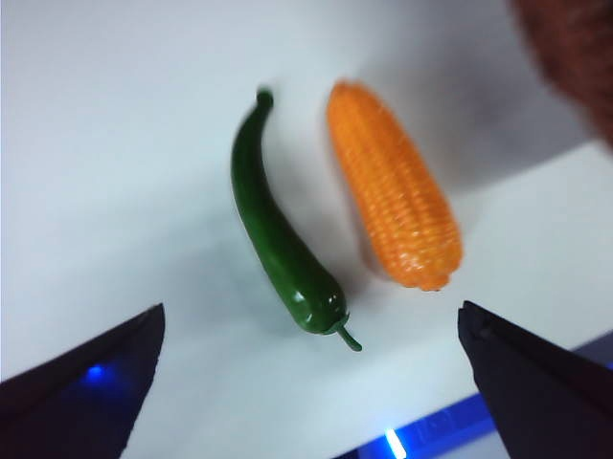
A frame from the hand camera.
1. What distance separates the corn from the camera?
8.8 in.
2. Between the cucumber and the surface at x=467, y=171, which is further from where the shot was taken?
The surface at x=467, y=171.
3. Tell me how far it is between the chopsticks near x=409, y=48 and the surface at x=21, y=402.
Not in frame.
